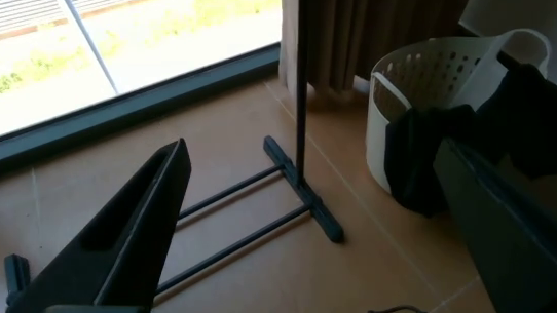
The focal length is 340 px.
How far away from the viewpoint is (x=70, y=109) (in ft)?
3.760

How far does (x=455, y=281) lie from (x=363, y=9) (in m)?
0.806

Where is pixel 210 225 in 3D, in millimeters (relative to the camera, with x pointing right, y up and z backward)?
(-191, -194, -950)

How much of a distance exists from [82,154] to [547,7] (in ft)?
5.311

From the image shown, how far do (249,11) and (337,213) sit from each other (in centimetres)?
76.4

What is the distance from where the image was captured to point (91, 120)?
1135 millimetres

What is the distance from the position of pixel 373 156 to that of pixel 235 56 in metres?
0.671

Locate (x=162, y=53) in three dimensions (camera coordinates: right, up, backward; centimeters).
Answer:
(-39.2, 35.0, -116.4)

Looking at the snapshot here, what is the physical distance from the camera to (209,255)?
2.941 ft

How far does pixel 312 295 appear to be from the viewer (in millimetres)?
813

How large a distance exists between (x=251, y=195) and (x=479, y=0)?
1.171 m

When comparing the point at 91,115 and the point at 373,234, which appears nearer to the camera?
the point at 373,234

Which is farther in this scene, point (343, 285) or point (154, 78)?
point (154, 78)

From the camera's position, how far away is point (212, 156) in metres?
1.103

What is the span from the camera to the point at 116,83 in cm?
116.2

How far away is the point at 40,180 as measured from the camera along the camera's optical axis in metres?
1.074

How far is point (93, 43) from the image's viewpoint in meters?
1.043

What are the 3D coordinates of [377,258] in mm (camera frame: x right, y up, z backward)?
(259, -266, -861)

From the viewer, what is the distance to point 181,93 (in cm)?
119.9

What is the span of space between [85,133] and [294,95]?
70.8 cm

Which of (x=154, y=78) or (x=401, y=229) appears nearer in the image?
(x=401, y=229)
